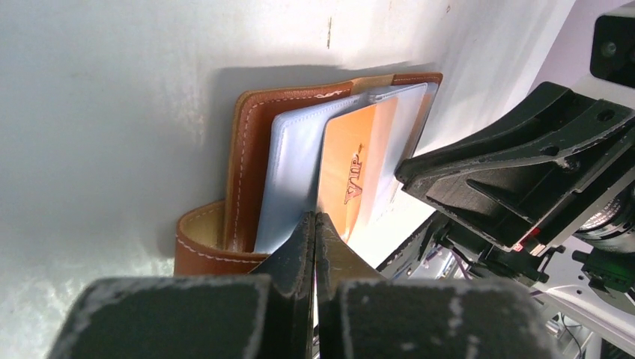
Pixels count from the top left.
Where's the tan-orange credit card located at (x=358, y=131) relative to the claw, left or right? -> right
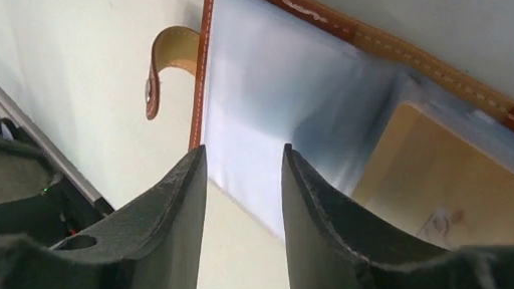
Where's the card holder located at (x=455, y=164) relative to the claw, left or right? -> right
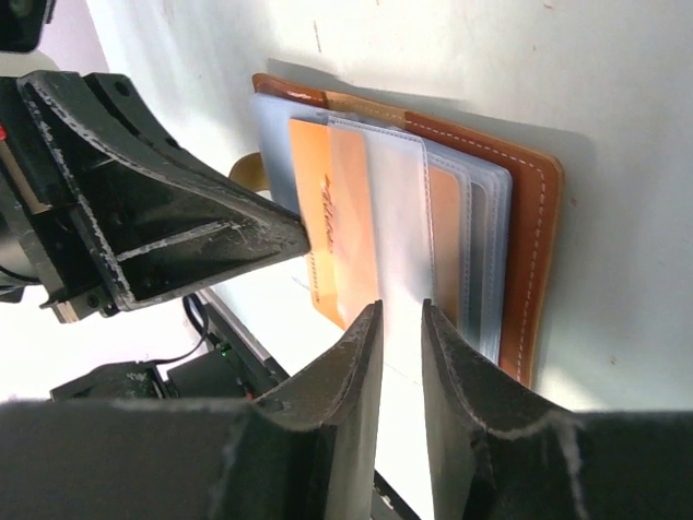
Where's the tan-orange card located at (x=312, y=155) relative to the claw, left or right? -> left
